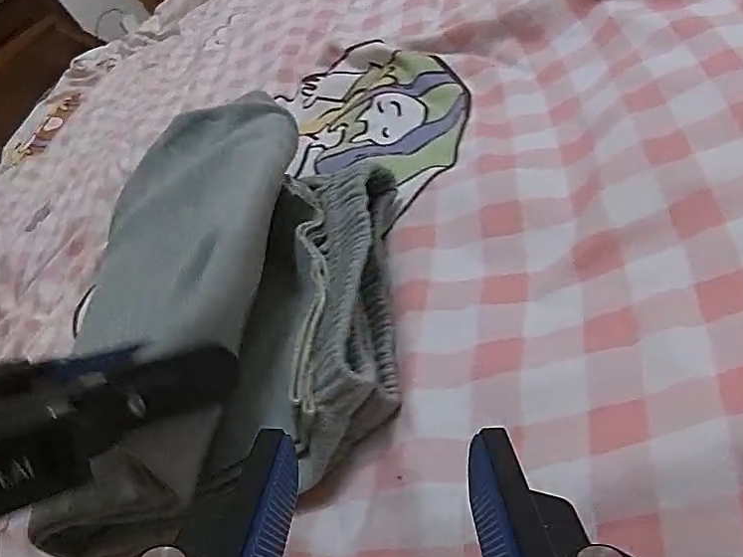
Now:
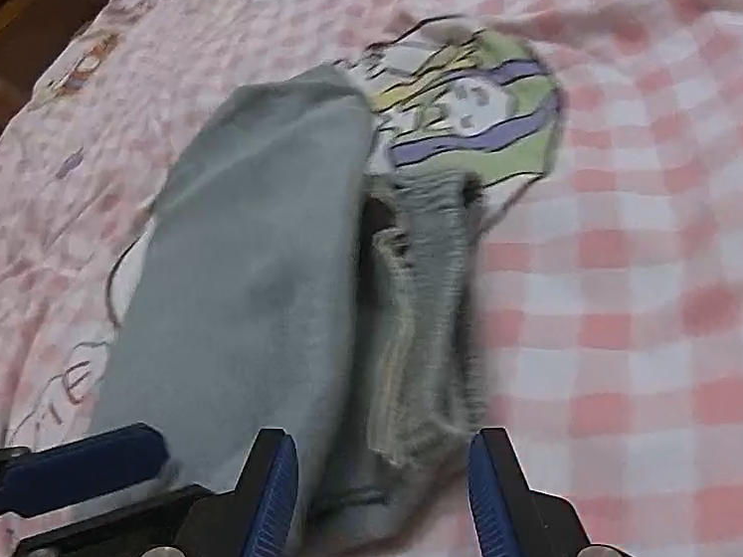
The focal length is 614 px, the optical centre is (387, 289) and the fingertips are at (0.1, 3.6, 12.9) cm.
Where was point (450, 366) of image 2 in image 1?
[360, 329]
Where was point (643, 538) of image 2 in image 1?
[541, 459]
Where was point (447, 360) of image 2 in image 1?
[356, 322]
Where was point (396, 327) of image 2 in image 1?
[313, 303]
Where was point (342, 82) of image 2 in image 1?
[264, 102]
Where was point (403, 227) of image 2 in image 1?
[320, 220]
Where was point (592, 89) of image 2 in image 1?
[497, 88]
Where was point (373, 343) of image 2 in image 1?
[295, 320]
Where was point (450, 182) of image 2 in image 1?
[360, 174]
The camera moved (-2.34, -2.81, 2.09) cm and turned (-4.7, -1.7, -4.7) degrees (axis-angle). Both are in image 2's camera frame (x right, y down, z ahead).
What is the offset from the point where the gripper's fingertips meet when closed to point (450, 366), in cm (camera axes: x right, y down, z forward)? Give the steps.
Match in image 1: (360, 329)
Lens distortion: small
With the camera's turn undone = (360, 329) rotated by (4.7, 1.7, 4.7) degrees = (377, 277)
Shift in y = 277 − 366 = -89 px
Pixels from centre = 277 − 289 = -12 px
Depth = (focal length × move down − pixels from centre × move ahead) / shift = (614 × (-2.81) − (-12) × 2.09) / (-89) = (-1725.34 − (-25.08)) / (-89) = -1700.26 / (-89) = 19.1 cm
Right of the camera = (x − centre x) × depth / focal length = (450 − 387) × 19.1 / 614 = 2.0 cm
Down from the camera = (y − centre y) × depth / focal length = (366 − 289) × 19.1 / 614 = 2.4 cm
Offset = (right, down, depth) − fingertips = (2.0, 2.4, 19.1) − (0.1, 3.6, 12.9) = (1.9, -1.2, 6.2) cm
Between the fingers? no
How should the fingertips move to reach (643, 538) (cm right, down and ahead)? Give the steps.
Match in image 1: (541, 459)
Lens distortion: too large to triangulate
Estimated depth ≈ 14.1 cm
Right of the camera ≈ 6.7 cm
Down from the camera ≈ 6.5 cm
Offset = (right, down, depth) − fingertips = (6.7, 6.5, 14.1) − (0.1, 3.6, 12.9) = (6.6, 2.9, 1.2) cm
Between the fingers? no
